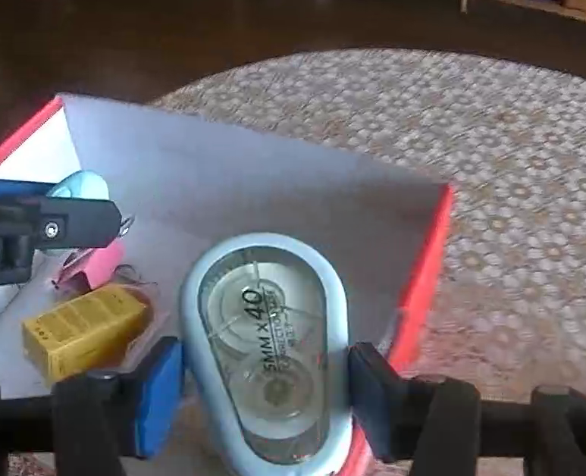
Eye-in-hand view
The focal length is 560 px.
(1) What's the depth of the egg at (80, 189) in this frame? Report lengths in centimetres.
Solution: 20.7
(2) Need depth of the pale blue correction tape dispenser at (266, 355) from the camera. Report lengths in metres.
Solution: 0.139
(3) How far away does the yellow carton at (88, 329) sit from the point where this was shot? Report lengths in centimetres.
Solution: 30.8
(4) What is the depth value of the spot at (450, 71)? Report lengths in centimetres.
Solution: 56.6
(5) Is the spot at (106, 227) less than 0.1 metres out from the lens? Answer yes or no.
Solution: No.
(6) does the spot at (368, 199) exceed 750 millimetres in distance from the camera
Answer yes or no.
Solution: No.
